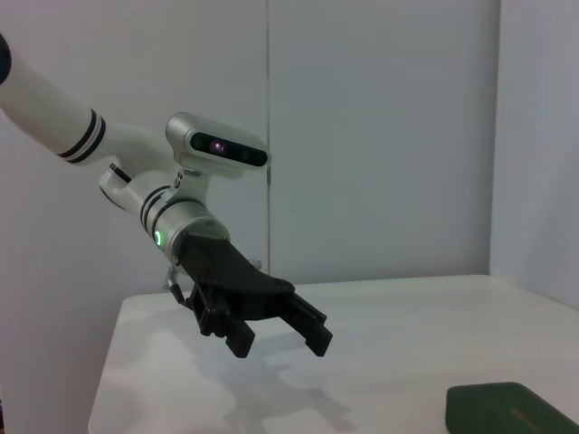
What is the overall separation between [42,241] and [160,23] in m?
0.333

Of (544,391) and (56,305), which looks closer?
(544,391)

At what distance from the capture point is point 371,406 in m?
0.469

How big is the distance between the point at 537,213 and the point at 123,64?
0.616 meters

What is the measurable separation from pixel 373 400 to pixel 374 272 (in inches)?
17.12

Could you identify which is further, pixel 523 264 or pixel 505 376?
pixel 523 264

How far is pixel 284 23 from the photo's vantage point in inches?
30.68

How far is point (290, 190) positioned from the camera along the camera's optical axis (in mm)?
832

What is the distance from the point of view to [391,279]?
88.3 cm

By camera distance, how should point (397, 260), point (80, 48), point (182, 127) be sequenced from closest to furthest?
point (182, 127) → point (80, 48) → point (397, 260)

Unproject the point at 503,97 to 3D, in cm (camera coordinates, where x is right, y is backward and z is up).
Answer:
(32.6, -86.8, 19.1)

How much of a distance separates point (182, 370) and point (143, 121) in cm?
37.1

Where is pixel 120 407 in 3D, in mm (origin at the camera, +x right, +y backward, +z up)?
(-144, -455, -156)

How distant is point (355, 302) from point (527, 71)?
424 millimetres

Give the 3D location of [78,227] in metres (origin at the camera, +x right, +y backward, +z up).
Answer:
(-0.298, -0.756, -0.012)

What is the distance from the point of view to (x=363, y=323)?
26.48 inches

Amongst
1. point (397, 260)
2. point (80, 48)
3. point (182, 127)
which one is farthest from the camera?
point (397, 260)

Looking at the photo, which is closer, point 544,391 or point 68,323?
point 544,391

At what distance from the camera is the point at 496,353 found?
594 millimetres

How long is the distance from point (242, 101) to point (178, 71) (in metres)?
0.095

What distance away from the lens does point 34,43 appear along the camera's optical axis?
699 millimetres

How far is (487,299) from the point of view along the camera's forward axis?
79.0cm

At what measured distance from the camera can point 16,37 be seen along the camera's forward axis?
69.4 cm
